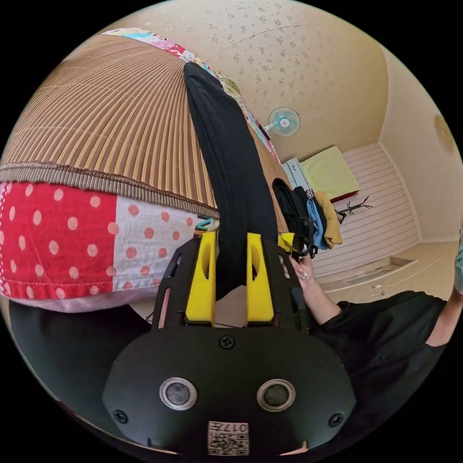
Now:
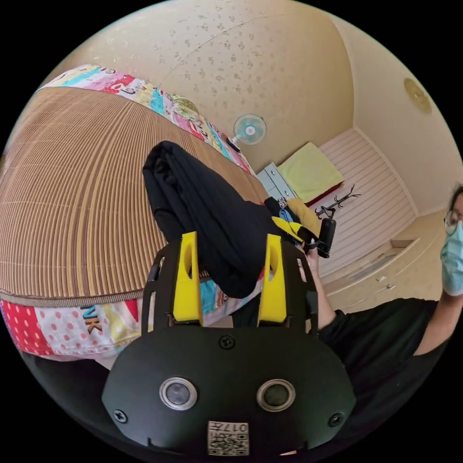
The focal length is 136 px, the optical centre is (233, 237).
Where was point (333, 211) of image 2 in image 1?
[343, 215]
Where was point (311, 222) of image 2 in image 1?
[332, 216]
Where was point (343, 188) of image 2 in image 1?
[357, 197]
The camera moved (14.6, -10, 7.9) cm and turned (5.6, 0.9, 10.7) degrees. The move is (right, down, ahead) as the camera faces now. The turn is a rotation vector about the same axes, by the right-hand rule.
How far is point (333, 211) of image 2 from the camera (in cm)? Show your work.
Match in image 1: (343, 215)
Lens distortion: too large to triangulate
Depth by eye ≈ 210.6 cm
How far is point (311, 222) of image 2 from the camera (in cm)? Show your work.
Match in image 1: (332, 216)
Lens distortion: too large to triangulate
Depth by eye ≈ 73.1 cm
